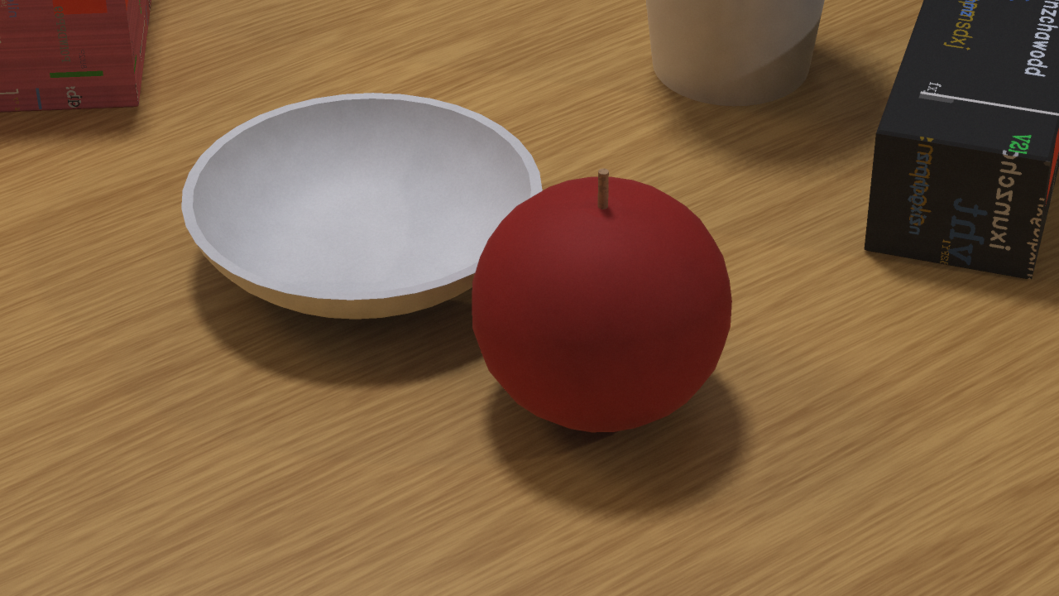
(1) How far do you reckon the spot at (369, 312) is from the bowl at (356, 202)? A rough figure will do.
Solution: About 3 inches apart.
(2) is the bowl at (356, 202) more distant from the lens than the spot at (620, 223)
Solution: Yes
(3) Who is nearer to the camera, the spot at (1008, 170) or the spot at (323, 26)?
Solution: the spot at (1008, 170)
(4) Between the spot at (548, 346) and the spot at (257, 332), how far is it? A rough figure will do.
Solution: It's about 4 inches.
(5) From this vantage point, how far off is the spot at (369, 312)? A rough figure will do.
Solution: It's roughly 24 inches from the lens.
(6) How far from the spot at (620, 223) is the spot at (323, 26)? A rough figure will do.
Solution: roughly 9 inches
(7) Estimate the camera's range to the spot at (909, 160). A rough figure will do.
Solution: It's 25 inches away.
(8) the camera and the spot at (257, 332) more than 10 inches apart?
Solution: Yes
